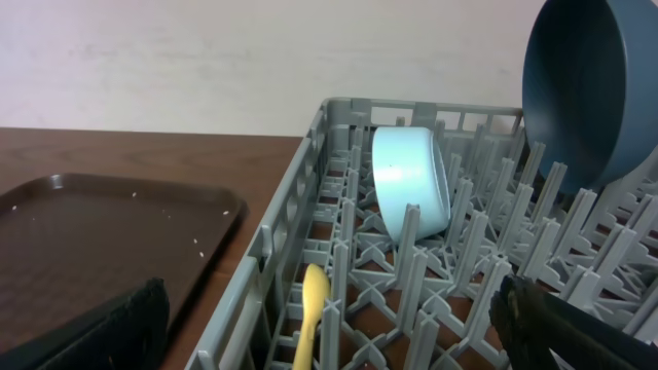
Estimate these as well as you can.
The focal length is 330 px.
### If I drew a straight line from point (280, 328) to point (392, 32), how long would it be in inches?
18.4 in

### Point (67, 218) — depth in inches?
15.5 in

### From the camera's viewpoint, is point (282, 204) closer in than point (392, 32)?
yes

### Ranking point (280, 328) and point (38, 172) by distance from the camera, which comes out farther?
point (38, 172)

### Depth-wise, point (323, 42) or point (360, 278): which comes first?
point (360, 278)

